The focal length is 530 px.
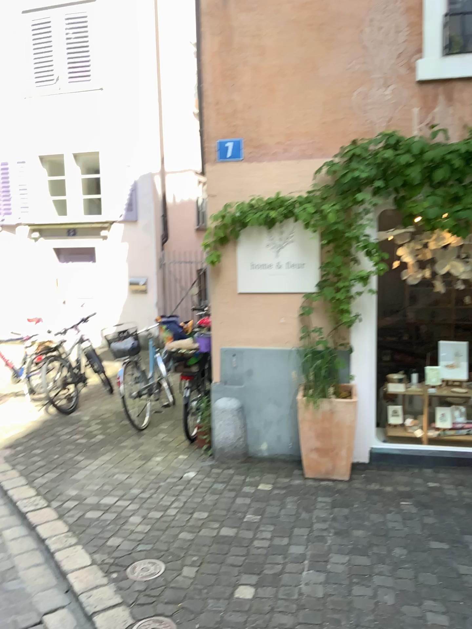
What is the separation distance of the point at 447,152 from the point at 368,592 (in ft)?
9.22

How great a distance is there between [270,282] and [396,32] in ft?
6.49

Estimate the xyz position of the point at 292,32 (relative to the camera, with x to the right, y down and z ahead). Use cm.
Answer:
(40, -204, 382)

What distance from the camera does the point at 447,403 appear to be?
4.35m

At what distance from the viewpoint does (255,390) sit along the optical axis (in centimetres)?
425

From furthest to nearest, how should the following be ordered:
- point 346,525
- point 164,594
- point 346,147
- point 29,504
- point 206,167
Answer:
point 206,167, point 346,147, point 29,504, point 346,525, point 164,594

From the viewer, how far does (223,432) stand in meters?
4.25

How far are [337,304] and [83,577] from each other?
8.04 feet

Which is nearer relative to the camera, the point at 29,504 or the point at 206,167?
the point at 29,504

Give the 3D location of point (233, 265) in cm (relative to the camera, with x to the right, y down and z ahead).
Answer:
(-3, -37, 414)

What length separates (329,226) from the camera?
3.90m

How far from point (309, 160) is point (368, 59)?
794mm

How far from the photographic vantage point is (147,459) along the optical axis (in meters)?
4.26

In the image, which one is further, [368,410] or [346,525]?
[368,410]

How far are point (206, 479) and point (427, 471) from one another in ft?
5.40

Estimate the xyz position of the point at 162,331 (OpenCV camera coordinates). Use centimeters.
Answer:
(-66, 17, 462)

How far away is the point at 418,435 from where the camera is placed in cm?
442

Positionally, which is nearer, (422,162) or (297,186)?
(422,162)

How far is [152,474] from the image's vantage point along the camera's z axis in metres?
3.95

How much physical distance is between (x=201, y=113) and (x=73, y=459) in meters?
2.93

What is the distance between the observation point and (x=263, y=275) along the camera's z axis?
4.11m

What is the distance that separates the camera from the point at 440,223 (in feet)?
12.3

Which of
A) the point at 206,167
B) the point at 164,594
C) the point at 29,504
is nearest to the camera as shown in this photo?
the point at 164,594
